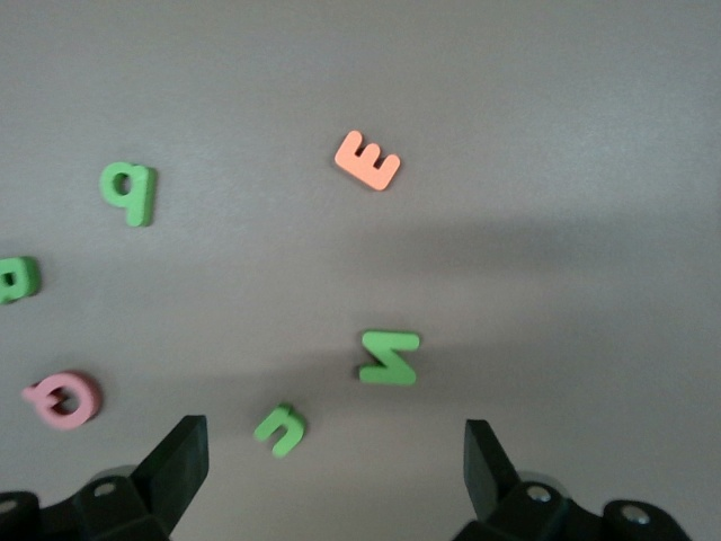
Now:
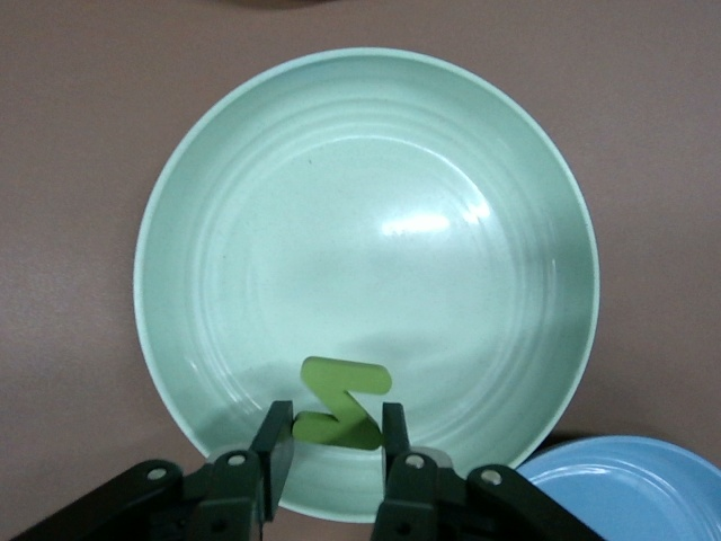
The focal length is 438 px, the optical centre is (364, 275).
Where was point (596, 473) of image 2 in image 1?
out of view
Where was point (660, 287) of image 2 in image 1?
out of view
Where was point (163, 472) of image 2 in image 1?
on the gripper
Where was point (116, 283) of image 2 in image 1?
out of view
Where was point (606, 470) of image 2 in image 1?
out of view
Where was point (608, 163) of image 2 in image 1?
out of view
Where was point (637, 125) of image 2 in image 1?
out of view
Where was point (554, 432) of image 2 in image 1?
out of view
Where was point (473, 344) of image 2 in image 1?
out of view
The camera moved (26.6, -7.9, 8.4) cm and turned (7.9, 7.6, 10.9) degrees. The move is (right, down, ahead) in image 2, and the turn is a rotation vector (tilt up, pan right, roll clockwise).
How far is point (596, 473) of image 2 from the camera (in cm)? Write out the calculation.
Match in image 1: out of view, so can't triangulate
Depth ~ 21.2 cm
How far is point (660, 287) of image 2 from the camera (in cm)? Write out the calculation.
Match in image 1: out of view, so can't triangulate
Depth ~ 23.4 cm
